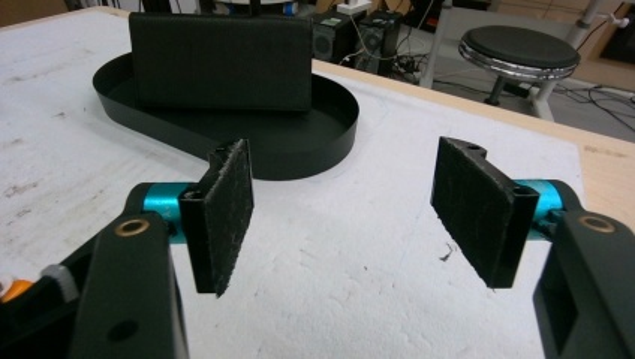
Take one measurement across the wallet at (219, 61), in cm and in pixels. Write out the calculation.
Actual span ≈ 18.2 cm
Opposite edges: (133, 60), (310, 63)
Span in the image = √((310 - 133)² + (63 - 60)²) = 177 px
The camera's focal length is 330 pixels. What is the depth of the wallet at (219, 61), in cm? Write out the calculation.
Distance from the camera = focal length × actual span / span in the image = 330 × 18.2 / 177 = 33.9 cm
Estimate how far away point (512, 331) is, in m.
0.19
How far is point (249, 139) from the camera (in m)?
0.32
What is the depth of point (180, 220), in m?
0.08
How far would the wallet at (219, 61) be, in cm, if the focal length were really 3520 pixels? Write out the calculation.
Distance from the camera = focal length × actual span / span in the image = 3520 × 18.2 / 177 = 361.9 cm
